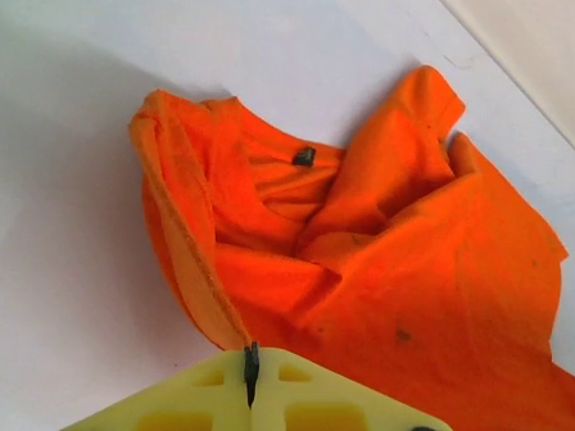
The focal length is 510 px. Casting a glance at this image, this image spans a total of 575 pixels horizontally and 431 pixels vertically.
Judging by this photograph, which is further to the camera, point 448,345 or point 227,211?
point 448,345

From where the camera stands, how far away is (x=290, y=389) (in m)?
0.08

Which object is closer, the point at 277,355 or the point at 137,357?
the point at 277,355

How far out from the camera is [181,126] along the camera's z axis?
0.28 m

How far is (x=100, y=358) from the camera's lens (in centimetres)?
25.8

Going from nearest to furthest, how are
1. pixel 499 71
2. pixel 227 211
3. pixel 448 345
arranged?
pixel 227 211
pixel 448 345
pixel 499 71

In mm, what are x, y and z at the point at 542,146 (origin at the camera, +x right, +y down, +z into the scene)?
(336, -92, 692)

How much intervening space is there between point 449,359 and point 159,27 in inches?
14.01

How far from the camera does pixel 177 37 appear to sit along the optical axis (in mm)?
322

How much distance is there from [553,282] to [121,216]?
1.747ft

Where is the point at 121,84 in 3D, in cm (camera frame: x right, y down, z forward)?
(-9.9, -7.8, 28.9)

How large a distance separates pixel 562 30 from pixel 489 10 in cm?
9.1

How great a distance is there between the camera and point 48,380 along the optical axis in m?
0.24

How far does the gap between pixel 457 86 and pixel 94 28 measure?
413mm

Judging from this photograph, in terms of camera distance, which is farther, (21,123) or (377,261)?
(377,261)

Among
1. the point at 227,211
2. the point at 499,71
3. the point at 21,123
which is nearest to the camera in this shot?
the point at 21,123

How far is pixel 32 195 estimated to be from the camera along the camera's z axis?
24.6 cm

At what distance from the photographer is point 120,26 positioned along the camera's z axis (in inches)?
11.58

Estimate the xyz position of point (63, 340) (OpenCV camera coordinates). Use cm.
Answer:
(-11.2, 6.3, 24.7)

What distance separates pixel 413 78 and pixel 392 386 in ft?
0.91

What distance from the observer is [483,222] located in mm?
533

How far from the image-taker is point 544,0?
0.58 m

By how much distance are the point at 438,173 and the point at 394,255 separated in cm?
10.0
